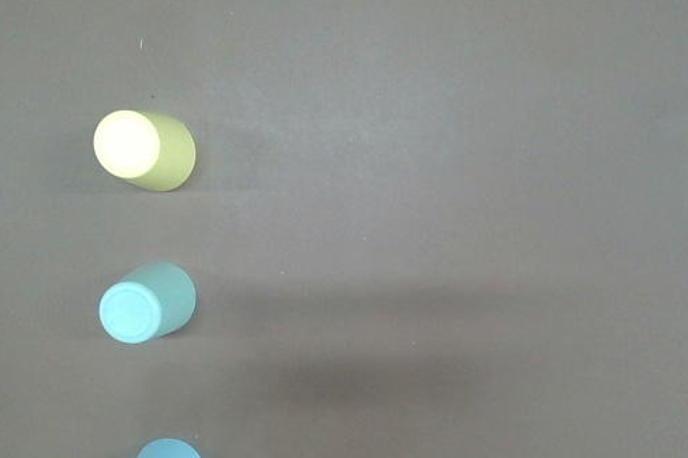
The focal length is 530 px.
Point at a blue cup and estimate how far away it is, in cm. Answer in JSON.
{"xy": [152, 301], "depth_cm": 46.5}
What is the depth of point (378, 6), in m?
0.503
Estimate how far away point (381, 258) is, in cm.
54.2
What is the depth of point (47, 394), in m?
0.568
